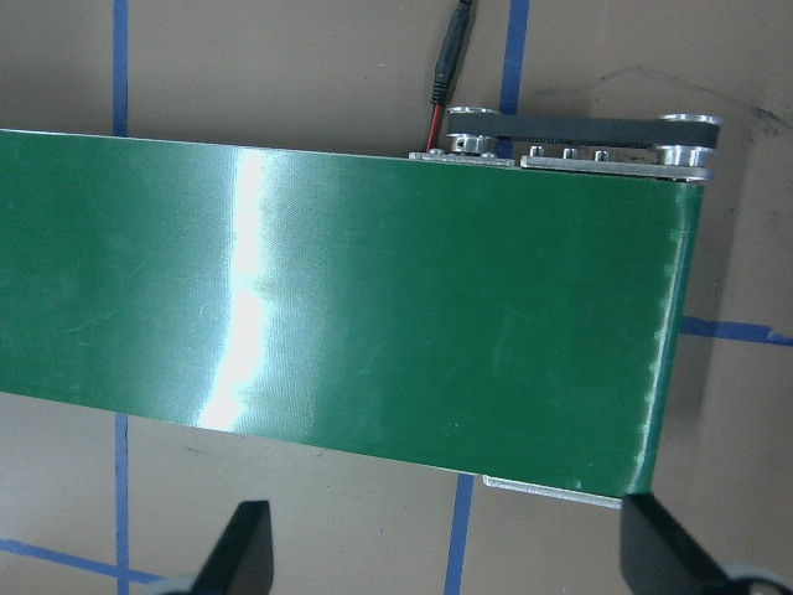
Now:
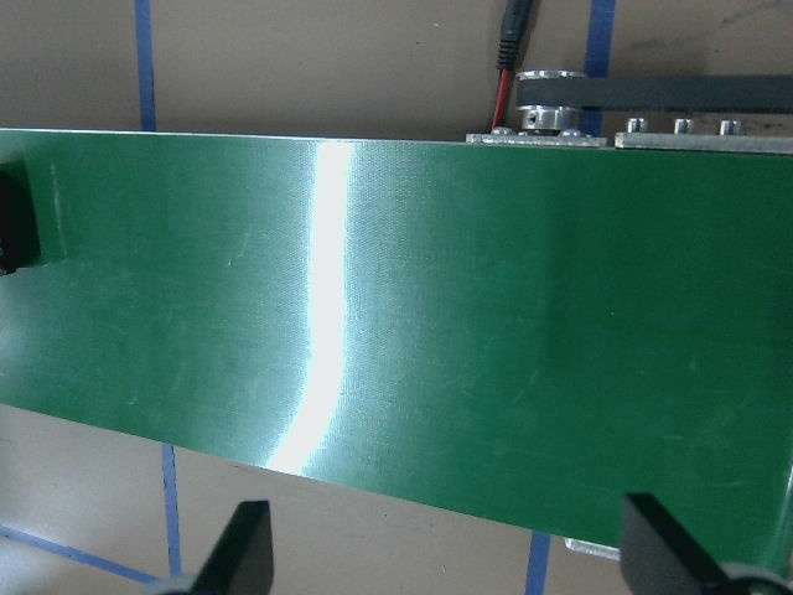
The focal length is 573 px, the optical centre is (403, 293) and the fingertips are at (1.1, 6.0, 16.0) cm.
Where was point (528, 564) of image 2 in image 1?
[452, 523]
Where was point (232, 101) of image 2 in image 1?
[201, 116]
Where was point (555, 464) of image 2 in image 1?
[472, 415]
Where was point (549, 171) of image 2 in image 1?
[471, 183]
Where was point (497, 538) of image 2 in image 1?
[425, 500]
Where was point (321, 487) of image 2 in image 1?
[270, 462]
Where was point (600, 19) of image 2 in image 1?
[511, 70]
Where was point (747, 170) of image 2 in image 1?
[614, 187]
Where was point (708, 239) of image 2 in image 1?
[587, 238]
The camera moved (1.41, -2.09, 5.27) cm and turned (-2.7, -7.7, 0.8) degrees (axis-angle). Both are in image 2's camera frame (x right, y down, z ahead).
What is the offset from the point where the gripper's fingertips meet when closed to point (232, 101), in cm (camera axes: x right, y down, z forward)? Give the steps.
Match in image 1: (201, 116)
Lens distortion: small
Corrected for the turn = (201, 116) rotated by (2.7, 7.7, -0.8) degrees = (279, 95)
Shift in x = 279 − 232 = 47 px
Pixels from centre = 279 − 403 = -124 px
Depth = (focal length × move right − pixels from centre × move ahead) / shift = (573 × 1.41 − (-124) × 5.27) / 47 = (807.93 − (-653.48)) / 47 = 1461.41 / 47 = 31.1 cm
Right of the camera = (x − centre x) × depth / focal length = (232 − 403) × 31.1 / 573 = -9.3 cm
Down from the camera = (y − centre y) × depth / focal length = (101 − 293) × 31.1 / 573 = -10.4 cm
Offset = (right, down, depth) − fingertips = (-9.3, -10.4, 31.1) − (1.1, 6.0, 16.0) = (-10.4, -16.4, 15.1) cm
Between the fingers? no
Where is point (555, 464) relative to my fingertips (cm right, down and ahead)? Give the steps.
Match in image 1: (472, 415)
Lens distortion: small
Corrected for the turn = (472, 415) rotated by (2.7, 7.7, -0.8) degrees = (552, 388)
Shift in y = 388 − 464 = -76 px
Pixels from centre = 388 − 293 = 95 px
Depth = (focal length × move down − pixels from centre × move ahead) / shift = (573 × (-2.09) − 95 × 5.27) / (-76) = (-1197.57 − 500.65) / (-76) = -1698.22 / (-76) = 22.3 cm
Right of the camera = (x − centre x) × depth / focal length = (555 − 403) × 22.3 / 573 = 5.9 cm
Down from the camera = (y − centre y) × depth / focal length = (464 − 293) × 22.3 / 573 = 6.7 cm
Offset = (right, down, depth) − fingertips = (5.9, 6.7, 22.3) − (1.1, 6.0, 16.0) = (4.8, 0.7, 6.3) cm
Between the fingers? no
